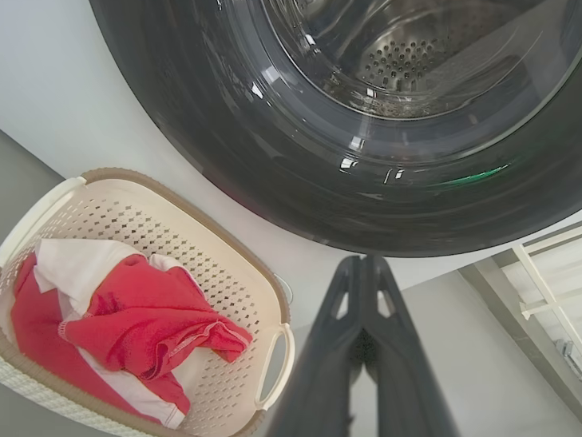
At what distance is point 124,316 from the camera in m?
0.431

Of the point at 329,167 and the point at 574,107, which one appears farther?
the point at 329,167

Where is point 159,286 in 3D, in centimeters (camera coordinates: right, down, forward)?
(-14.3, 7.5, 45.9)

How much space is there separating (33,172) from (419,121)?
454 millimetres

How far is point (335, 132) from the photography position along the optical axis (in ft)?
1.379

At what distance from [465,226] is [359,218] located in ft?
0.370

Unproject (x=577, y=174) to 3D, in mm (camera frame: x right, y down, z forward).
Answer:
(260, -41, 313)

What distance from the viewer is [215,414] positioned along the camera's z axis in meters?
0.481

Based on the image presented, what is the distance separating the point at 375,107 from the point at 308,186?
0.375 feet

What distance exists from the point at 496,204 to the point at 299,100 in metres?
0.230

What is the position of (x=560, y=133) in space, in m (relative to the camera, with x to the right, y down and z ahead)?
(0.245, -0.079, 0.317)

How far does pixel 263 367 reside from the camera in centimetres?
48.7

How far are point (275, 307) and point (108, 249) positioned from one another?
0.206 metres

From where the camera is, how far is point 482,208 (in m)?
0.370

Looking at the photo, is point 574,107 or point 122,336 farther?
point 122,336

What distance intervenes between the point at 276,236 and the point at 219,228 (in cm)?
7.2

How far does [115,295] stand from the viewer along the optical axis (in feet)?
1.462

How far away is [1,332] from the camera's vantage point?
0.361 meters

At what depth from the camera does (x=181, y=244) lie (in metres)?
0.521

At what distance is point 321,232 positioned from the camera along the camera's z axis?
428 millimetres

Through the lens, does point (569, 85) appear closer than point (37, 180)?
Yes
